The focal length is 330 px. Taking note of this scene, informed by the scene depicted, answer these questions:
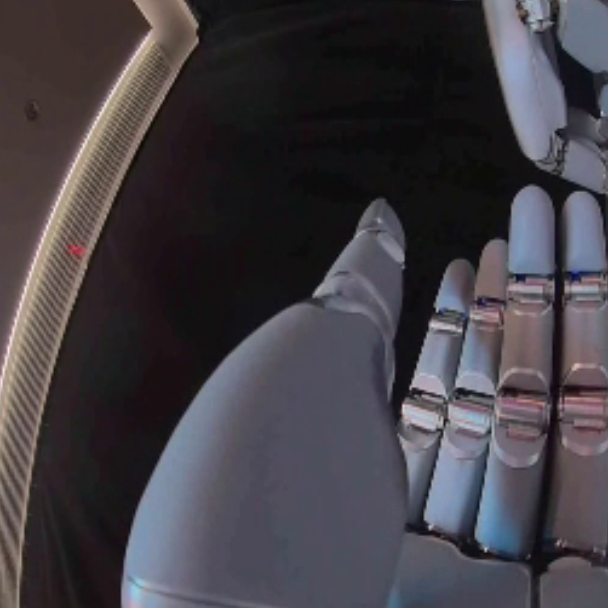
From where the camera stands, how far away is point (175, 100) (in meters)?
1.286

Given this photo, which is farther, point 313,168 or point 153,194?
point 153,194

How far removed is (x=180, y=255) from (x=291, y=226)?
371 mm

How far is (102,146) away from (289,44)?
0.795 metres

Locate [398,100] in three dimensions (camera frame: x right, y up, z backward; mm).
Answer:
(226, 419, -765)

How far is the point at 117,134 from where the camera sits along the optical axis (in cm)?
122.3

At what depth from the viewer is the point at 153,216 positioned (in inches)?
42.45

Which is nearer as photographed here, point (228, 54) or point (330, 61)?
point (330, 61)

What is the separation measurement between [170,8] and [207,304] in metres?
1.212

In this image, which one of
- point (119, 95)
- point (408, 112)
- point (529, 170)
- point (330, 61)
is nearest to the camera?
point (529, 170)

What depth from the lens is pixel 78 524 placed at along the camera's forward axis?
0.864m

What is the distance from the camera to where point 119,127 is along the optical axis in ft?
4.014

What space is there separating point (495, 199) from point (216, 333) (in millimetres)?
674

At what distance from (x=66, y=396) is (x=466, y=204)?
1366mm

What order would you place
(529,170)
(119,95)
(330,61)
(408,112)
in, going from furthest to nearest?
(119,95)
(330,61)
(408,112)
(529,170)

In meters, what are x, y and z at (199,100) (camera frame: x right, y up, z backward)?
(-0.416, 0.627, -1.184)

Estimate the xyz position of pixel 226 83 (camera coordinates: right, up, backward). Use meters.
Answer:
(-0.304, 0.654, -1.138)

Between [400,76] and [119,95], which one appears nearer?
[400,76]

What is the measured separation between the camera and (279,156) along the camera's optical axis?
2.902 feet

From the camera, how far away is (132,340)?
3.121 ft

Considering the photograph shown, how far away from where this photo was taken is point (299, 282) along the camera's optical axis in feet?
2.419

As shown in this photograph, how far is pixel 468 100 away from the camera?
2.221ft

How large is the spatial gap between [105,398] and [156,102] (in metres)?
1.012
